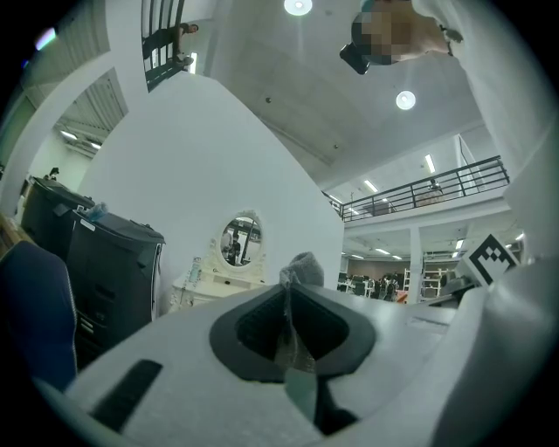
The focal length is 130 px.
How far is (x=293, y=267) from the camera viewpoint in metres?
0.116

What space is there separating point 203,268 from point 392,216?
164.63 inches

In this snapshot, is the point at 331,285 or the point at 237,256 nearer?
the point at 237,256

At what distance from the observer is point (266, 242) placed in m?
1.541

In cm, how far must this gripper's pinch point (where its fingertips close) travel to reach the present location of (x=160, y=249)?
110.1

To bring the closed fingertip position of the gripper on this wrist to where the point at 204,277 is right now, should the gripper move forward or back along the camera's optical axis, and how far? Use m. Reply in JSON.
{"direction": "forward", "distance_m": 0.953}

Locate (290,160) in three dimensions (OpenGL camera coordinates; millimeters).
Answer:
(129, 982, -1970)

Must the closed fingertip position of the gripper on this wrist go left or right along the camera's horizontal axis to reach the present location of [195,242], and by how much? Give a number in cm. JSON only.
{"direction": "left", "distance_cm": 87.0}

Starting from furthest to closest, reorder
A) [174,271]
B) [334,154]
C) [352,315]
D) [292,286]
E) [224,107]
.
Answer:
[334,154], [224,107], [174,271], [292,286], [352,315]

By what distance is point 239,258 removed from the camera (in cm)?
140.8

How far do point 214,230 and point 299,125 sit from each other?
474.6 centimetres

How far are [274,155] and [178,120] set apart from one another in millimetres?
1429

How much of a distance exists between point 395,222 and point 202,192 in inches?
165.14

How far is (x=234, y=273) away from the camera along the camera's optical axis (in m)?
1.298

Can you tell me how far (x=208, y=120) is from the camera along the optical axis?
1.393 metres

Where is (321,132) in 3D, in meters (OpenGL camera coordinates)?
(1.423, 3.246, -4.118)

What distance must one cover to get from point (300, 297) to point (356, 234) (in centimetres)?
460.1

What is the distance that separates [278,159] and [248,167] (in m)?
0.509

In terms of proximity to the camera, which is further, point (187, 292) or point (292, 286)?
point (187, 292)

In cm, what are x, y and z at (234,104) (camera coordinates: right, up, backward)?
(-76.5, 189.5, -163.3)

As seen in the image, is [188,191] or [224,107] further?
[224,107]

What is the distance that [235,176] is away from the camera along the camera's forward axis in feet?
4.854

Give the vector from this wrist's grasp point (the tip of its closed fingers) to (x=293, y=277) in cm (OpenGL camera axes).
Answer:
(0.1, 0.5, -0.1)

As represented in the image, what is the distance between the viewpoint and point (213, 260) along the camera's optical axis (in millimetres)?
1224

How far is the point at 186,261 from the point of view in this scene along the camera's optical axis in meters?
1.092

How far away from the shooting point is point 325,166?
558.8cm

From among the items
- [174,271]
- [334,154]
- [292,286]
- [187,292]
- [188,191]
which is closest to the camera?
[292,286]
